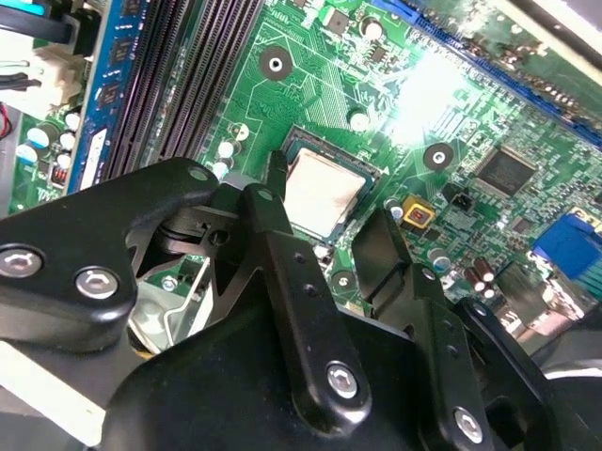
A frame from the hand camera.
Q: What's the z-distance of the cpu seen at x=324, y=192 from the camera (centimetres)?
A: roughly 15.7 centimetres
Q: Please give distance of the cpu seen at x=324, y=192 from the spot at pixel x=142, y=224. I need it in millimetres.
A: roughly 87 millimetres
